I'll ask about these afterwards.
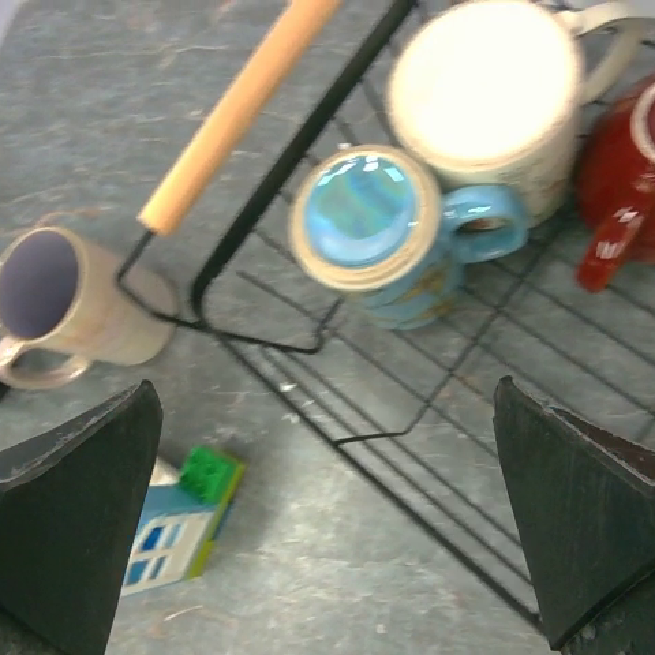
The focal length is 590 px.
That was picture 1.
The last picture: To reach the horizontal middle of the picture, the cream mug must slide left.
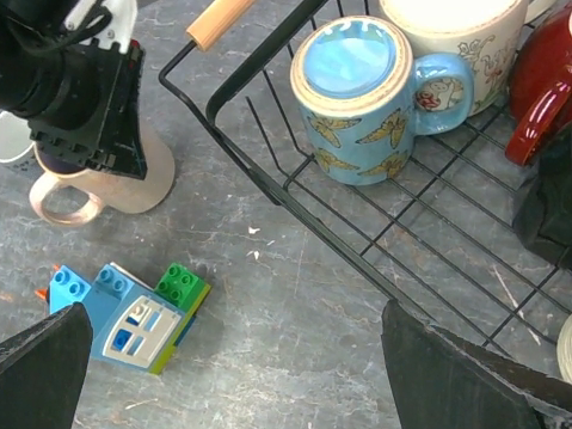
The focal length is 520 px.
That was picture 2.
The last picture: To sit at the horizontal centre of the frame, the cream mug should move left.
